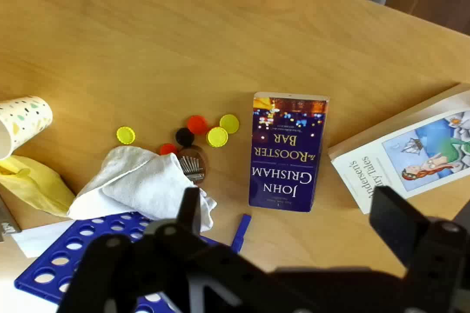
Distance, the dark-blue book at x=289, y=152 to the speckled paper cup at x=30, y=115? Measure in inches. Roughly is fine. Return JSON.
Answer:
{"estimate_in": 17}
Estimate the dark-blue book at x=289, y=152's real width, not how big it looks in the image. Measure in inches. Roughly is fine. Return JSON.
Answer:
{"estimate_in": 4}
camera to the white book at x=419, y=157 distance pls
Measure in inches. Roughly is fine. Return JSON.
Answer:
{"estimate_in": 18}
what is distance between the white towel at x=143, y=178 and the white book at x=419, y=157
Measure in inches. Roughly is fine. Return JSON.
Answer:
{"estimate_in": 16}
